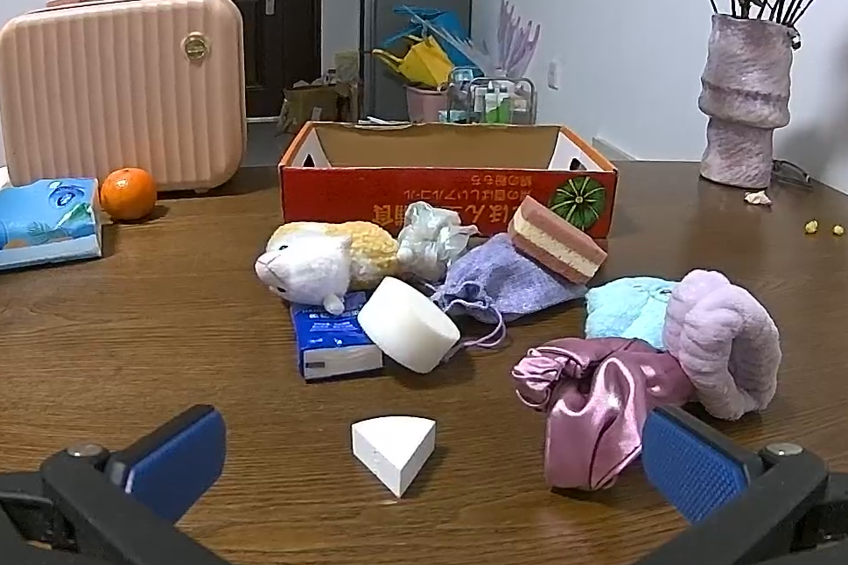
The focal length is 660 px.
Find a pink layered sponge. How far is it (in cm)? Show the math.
Location: (543, 235)
Edge pixels: (513, 215), (595, 272)
Span in pixels = √((595 − 513)² + (272 − 215)²) = 100 px
Real span ≈ 7.6 cm
Depth = focal length × real span / span in pixels = 660 × 7.6 / 100 = 50.2 cm
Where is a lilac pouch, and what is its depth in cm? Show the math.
Location: (494, 286)
Edge pixels: (480, 246), (522, 316)
Span in pixels = √((522 − 480)² + (316 − 246)²) = 82 px
Real span ≈ 6.2 cm
Depth = focal length × real span / span in pixels = 660 × 6.2 / 82 = 49.9 cm
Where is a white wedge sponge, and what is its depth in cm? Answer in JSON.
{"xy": [393, 449], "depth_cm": 31.4}
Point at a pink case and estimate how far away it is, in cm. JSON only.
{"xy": [130, 73], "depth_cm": 66.7}
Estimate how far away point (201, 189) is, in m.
0.740
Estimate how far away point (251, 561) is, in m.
0.264
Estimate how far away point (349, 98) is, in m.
4.494
